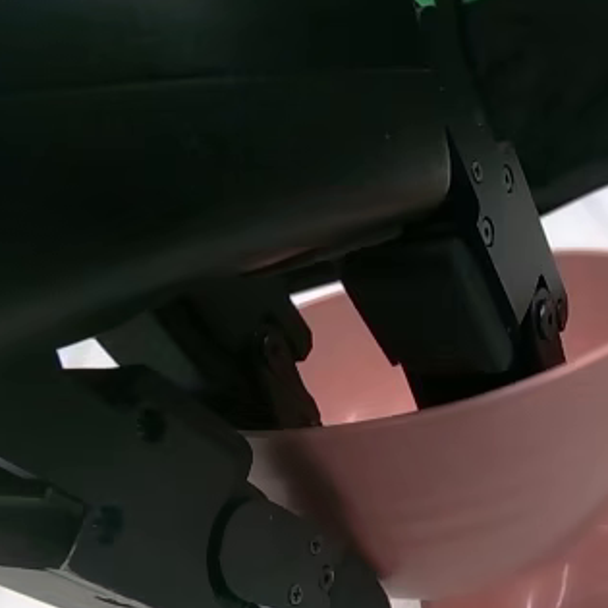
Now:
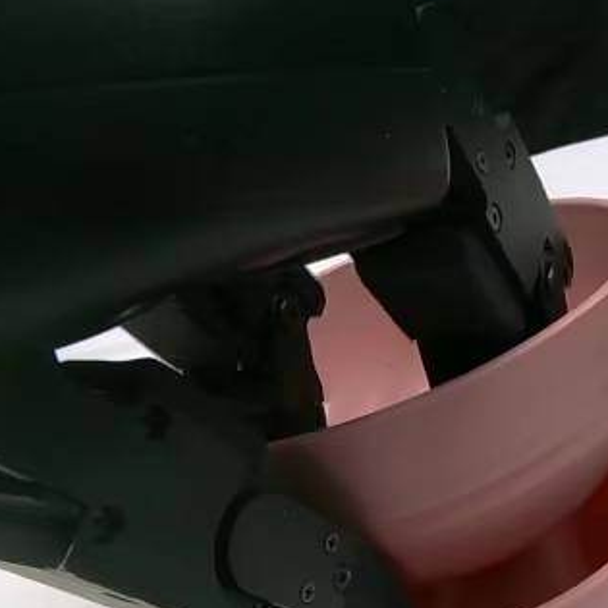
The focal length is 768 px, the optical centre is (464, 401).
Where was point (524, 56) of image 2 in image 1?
[601, 64]
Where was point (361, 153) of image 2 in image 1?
on the gripper
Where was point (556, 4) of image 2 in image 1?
out of view
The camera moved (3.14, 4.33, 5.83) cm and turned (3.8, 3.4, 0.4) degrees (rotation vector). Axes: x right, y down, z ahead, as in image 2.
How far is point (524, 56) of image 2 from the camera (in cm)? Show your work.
In image 1: (601, 64)
Lens distortion: small
Without the rotation = (601, 64) rotated by (-3.8, -3.4, -0.4) degrees = (549, 125)
Parallax in y = 125 − 56 = 69 px
Pixels from centre = 125 − 401 = -276 px
Depth = (focal length × move down − pixels from centre × move ahead) ÷ parallax = (768 × 4.33 − (-276) × 5.83) ÷ 69 = (3325.44 − (-1609.08)) ÷ 69 = 4934.52 ÷ 69 = 71.5 cm
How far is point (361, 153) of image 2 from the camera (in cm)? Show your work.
In image 1: it moves with the camera, so can't triangulate
Depth ≈ 8.5 cm
